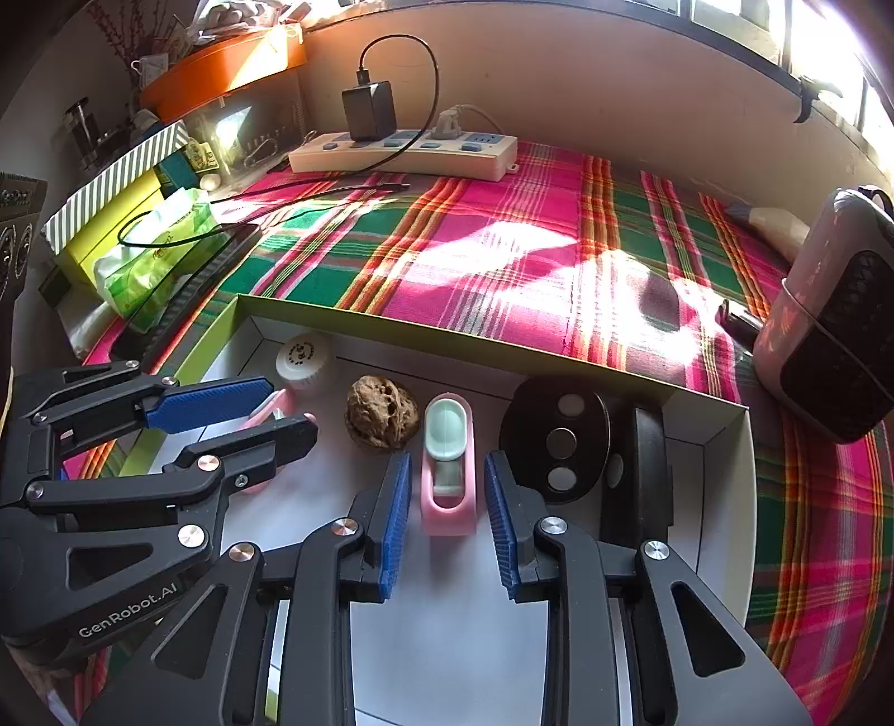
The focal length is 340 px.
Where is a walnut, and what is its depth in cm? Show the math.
Location: (383, 412)
Edge pixels: (368, 445), (395, 383)
Size in the image = sqrt((395 - 368)^2 + (445 - 383)^2) = 68 px
Physical size ≈ 2.5 cm
Distance from the camera = focal length * physical size / size in the image = 340 * 2.5 / 68 = 12.5 cm
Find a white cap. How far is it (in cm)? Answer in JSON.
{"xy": [305, 359], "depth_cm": 14.3}
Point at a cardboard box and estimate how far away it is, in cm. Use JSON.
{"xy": [448, 654], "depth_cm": 9.1}
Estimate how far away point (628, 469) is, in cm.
10.1
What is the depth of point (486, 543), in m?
0.114
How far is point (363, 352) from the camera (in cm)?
15.1
